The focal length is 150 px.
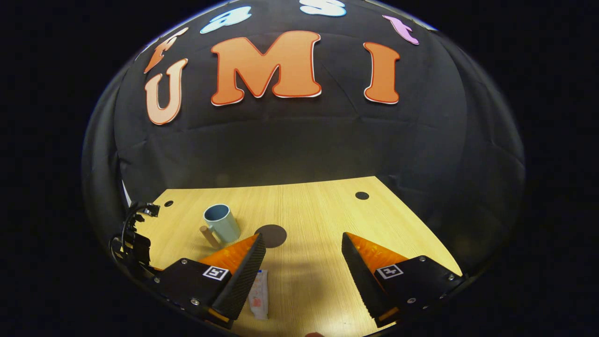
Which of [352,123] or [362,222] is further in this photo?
[352,123]

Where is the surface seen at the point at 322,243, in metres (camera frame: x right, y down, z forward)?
(0.056, 0.203, 0.338)

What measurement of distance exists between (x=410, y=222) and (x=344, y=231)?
22.3 cm

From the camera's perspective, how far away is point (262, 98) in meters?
0.41

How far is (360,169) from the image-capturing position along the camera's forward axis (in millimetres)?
613

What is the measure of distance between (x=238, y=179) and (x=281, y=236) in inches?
13.64

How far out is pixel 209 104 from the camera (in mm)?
390

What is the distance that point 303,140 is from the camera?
516 mm

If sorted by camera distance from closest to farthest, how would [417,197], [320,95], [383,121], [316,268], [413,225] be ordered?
[316,268], [413,225], [320,95], [383,121], [417,197]

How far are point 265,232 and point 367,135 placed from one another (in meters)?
0.52

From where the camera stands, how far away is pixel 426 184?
559 millimetres

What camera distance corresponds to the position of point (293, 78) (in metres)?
0.38

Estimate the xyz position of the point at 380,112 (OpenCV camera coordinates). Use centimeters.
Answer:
(30.1, -25.8, 46.4)

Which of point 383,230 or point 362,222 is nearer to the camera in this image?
point 383,230

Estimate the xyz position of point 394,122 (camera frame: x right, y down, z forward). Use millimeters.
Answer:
(379, -228, 491)

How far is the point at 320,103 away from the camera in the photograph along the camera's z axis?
44.1 centimetres

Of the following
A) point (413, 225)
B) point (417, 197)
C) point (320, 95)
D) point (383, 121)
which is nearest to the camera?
point (413, 225)

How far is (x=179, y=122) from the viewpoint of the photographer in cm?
40.2

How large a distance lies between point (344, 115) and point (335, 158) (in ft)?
0.63

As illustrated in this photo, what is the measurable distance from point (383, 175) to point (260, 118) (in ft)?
1.98

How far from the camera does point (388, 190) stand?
20.90 inches

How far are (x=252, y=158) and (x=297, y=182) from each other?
21.6 centimetres

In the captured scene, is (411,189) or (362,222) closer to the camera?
(362,222)
